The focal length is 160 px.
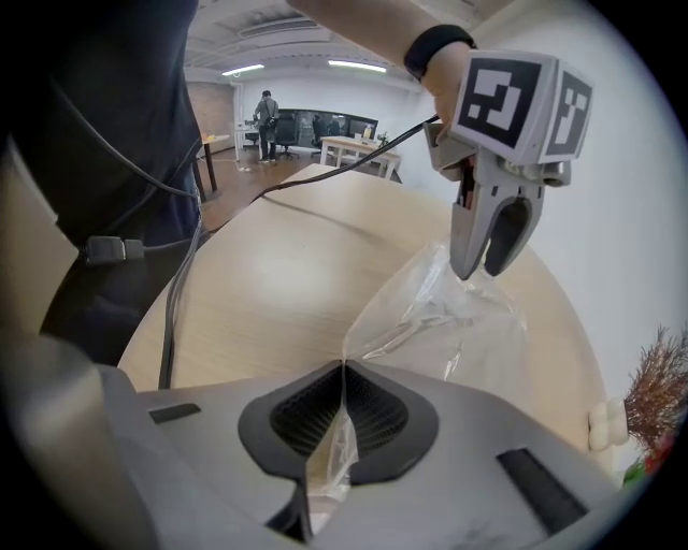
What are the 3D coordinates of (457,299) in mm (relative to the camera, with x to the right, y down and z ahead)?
(135, 28, 173)

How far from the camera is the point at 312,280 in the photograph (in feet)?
0.510

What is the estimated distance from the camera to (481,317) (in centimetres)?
15.9

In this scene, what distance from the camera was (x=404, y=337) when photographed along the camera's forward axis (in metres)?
0.137

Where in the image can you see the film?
(453, 321)

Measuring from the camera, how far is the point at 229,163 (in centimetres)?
250.8

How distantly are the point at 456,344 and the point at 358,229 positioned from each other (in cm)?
19.1

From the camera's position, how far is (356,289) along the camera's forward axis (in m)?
0.158

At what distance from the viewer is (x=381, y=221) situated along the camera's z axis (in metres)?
0.264

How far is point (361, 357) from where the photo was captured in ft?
0.407

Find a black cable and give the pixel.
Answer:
(171, 313)

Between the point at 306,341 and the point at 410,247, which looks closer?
the point at 306,341

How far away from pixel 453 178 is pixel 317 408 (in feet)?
0.670

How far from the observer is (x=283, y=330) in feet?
0.388

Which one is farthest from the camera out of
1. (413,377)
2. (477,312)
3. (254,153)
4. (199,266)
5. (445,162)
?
(254,153)

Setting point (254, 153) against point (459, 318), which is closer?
point (459, 318)

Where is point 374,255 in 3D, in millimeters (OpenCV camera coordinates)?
(36, -26, 200)

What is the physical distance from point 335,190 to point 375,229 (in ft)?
0.511

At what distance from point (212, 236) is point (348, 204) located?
227mm
